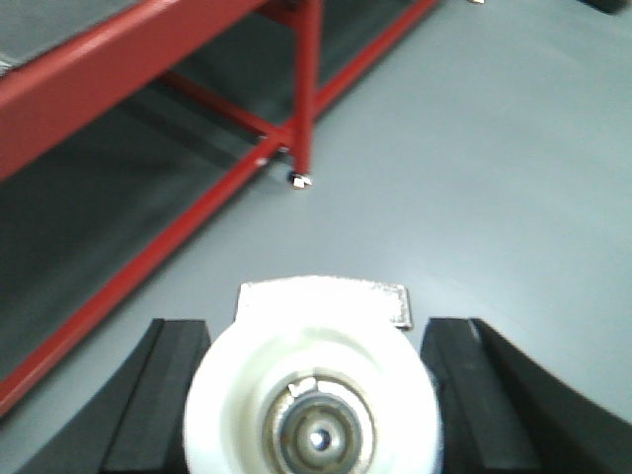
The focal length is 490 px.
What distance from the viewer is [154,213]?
145.8cm

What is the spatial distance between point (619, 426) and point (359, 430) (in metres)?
0.046

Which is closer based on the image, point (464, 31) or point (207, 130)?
point (207, 130)

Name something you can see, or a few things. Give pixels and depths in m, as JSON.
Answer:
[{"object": "grey floor", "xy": [475, 167], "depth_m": 1.664}]

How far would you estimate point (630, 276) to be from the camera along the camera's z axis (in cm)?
135.7

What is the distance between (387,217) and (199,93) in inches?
31.63

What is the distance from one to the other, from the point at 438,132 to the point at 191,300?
3.438 feet

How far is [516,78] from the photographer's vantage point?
79.09 inches

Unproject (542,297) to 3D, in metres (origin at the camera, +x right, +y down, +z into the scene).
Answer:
(0.618, 0.210, 1.338)

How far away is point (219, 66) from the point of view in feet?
6.334

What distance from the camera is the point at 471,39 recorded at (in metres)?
2.175

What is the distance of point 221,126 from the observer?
67.26 inches

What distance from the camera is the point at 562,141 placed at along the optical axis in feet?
5.864

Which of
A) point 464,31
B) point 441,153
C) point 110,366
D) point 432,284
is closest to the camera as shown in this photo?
point 110,366

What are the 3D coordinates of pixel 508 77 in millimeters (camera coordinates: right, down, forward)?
(790, -588, 2017)

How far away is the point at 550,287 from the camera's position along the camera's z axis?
136.1 cm

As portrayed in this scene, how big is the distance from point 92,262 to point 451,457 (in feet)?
4.591

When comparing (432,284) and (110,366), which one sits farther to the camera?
(432,284)
